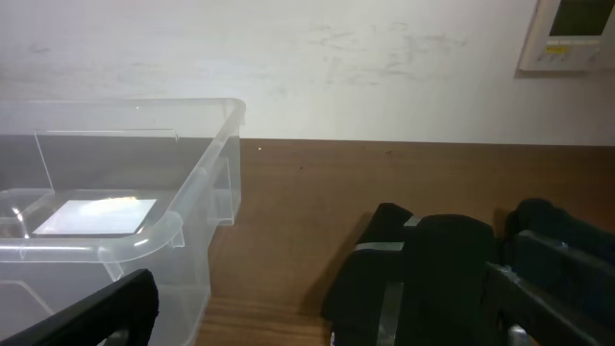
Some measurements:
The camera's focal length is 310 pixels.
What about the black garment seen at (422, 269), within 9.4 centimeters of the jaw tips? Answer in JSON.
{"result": false}

